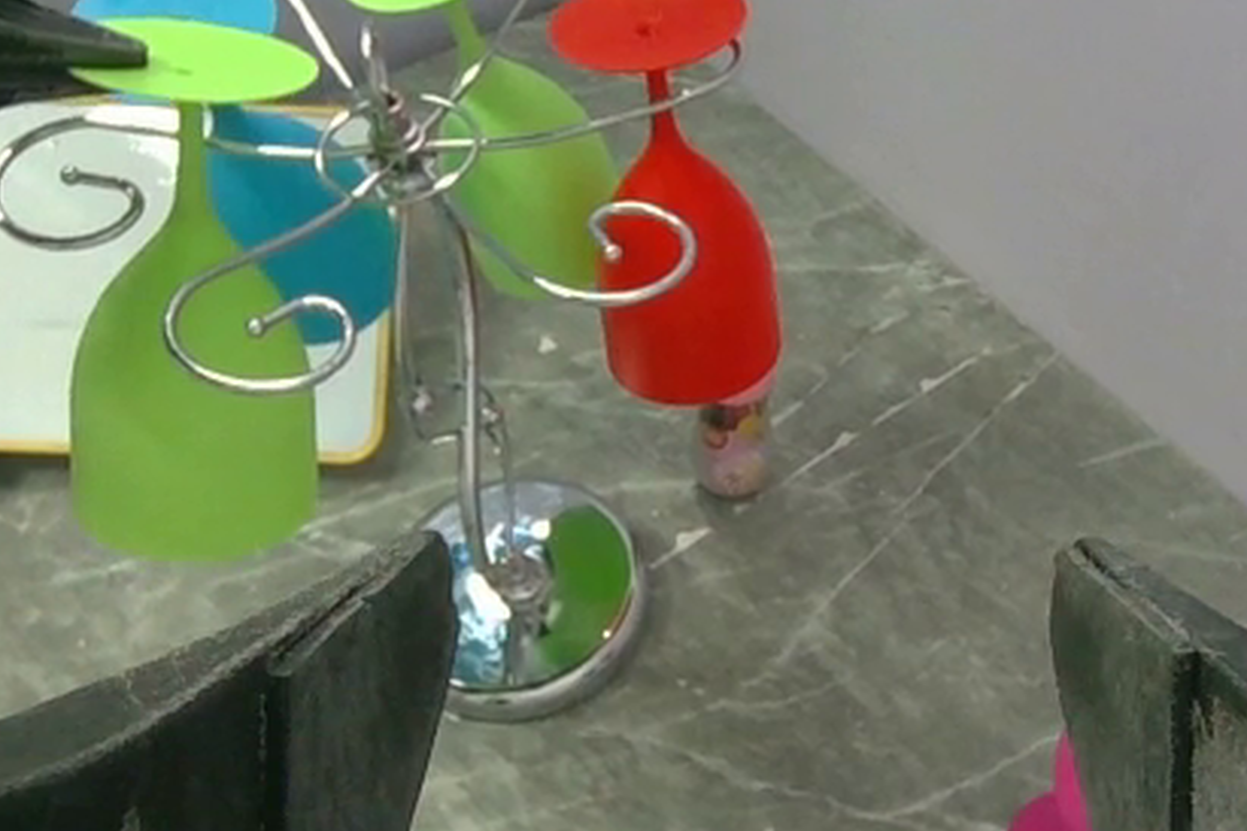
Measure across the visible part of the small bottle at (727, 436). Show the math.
Actual size: about 4.2 cm
Edges: (695, 436), (768, 438)
Size in pixels = sqrt((768 - 695)^2 + (438 - 436)^2) = 73 px
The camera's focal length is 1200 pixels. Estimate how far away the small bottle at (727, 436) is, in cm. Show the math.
Distance from the camera = focal length * actual size / size in pixels = 1200 * 4.2 / 73 = 69.0 cm
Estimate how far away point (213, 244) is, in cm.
39.0
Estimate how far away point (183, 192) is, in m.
0.382
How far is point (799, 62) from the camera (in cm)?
88.8
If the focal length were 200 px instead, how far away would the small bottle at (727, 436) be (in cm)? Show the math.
Distance from the camera = focal length * actual size / size in pixels = 200 * 4.2 / 73 = 11.5 cm
